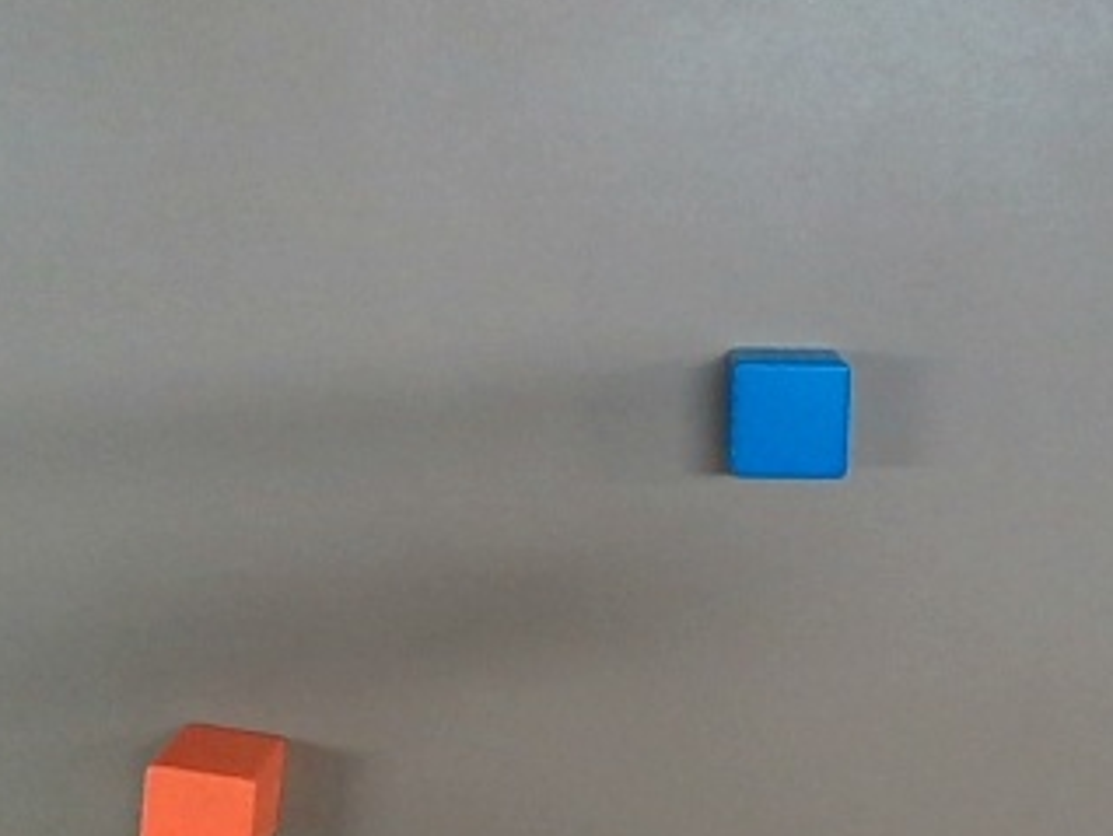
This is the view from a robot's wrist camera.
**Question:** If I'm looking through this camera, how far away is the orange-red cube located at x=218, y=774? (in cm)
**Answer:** Somewhere near 60.3 cm.

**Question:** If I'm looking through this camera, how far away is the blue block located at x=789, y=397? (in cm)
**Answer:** Somewhere near 56.6 cm.

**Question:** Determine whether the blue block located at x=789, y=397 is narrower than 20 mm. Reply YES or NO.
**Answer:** NO

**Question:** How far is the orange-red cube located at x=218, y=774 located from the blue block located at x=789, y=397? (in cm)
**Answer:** approx 30.5 cm

